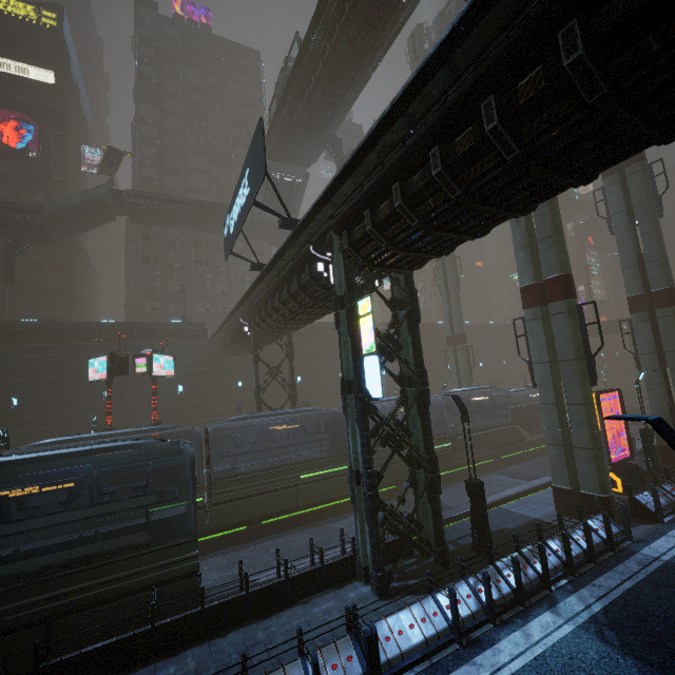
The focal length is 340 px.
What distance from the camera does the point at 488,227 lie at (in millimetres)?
8797

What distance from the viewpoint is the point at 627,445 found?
1783 cm

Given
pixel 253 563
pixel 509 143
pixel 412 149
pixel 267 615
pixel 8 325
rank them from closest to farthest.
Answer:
pixel 509 143, pixel 412 149, pixel 267 615, pixel 253 563, pixel 8 325

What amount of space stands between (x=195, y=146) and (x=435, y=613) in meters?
56.1

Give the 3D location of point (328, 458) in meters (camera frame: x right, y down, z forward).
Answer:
(-0.55, 7.37, 20.61)

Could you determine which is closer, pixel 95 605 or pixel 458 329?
pixel 95 605

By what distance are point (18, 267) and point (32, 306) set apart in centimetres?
525

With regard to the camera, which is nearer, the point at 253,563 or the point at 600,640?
the point at 600,640

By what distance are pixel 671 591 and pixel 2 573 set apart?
58.4ft

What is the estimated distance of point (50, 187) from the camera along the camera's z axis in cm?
3838

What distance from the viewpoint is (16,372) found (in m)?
27.6

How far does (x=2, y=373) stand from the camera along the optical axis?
27.2 meters

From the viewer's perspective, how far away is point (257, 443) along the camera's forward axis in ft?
61.6

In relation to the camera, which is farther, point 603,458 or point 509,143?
point 603,458

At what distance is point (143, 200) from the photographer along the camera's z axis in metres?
34.7

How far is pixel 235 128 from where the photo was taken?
166 feet

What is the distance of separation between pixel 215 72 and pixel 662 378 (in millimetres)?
66020

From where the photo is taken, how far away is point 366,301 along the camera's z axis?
1061cm

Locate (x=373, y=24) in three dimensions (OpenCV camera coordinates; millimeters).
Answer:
(2227, -19139, 20656)

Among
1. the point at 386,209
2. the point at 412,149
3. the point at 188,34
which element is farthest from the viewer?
the point at 188,34

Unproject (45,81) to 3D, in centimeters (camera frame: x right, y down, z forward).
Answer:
(-3535, -3100, 4091)

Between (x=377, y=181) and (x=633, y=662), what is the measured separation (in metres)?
12.4

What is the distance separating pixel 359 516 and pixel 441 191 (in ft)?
32.5
